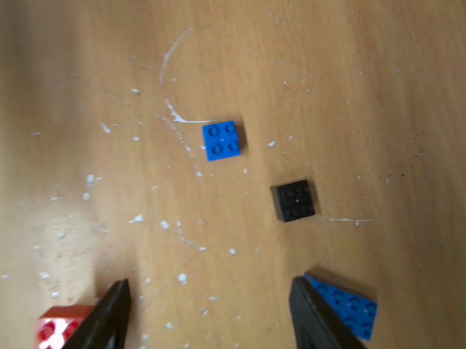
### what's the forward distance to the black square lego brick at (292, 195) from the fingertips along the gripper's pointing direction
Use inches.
Approx. 5.2 in.

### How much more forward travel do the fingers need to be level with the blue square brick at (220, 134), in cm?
Approximately 15.9 cm.

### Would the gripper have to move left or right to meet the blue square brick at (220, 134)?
Easy: right.

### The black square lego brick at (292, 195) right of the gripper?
yes

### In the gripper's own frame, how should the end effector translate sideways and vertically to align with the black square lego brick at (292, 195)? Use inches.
The gripper should go 3.2 in to the right and 2.2 in down.

